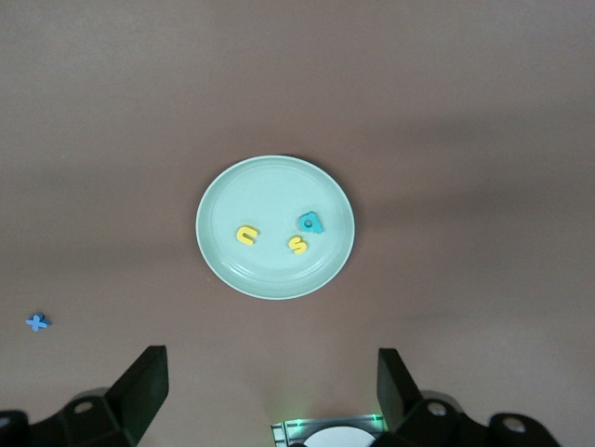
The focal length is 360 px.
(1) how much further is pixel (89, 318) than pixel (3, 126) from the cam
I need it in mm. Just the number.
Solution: 115
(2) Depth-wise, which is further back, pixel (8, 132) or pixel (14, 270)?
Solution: pixel (14, 270)
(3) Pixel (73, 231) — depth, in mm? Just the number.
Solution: 477
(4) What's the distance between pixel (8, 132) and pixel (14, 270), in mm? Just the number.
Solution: 198
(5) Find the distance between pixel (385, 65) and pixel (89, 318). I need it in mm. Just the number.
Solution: 538
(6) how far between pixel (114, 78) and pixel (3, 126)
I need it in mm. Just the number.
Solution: 152
